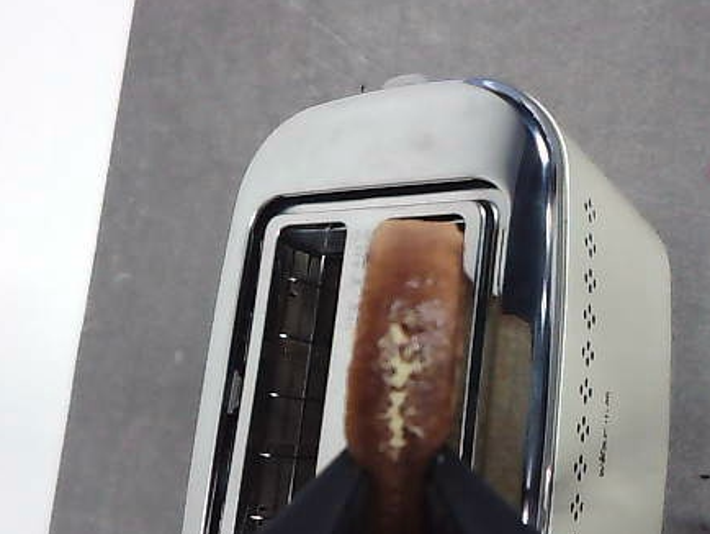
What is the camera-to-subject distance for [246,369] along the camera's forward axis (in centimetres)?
31.9

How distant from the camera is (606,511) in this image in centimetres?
27.8

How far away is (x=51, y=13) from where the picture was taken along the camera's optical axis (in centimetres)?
68.4

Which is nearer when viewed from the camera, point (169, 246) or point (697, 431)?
point (697, 431)

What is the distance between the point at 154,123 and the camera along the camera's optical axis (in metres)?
0.693

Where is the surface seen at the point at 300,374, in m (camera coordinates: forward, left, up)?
(0.328, 0.024, -0.048)

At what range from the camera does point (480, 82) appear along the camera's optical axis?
28.2 cm

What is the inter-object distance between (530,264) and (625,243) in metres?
0.088

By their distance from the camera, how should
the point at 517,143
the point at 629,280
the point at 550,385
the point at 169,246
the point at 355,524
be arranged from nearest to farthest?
the point at 355,524 < the point at 550,385 < the point at 517,143 < the point at 629,280 < the point at 169,246

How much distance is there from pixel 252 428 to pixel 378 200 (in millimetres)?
108

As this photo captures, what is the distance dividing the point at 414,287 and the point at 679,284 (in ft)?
1.049

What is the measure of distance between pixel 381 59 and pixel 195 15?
0.756 ft

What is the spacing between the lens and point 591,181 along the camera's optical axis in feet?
0.937

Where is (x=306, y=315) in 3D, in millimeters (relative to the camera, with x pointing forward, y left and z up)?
(330, 21, -21)

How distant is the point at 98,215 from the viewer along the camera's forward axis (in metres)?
0.712

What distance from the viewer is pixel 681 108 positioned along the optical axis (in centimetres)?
41.0

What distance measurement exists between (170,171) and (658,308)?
45.0 cm

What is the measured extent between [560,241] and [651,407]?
12.7 cm

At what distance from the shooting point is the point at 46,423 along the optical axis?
655 mm

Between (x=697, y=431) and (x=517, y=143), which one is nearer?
(x=517, y=143)

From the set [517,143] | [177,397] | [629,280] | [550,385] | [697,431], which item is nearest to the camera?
[550,385]

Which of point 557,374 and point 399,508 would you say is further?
point 557,374

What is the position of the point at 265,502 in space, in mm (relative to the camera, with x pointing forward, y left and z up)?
(311, 38, -99)
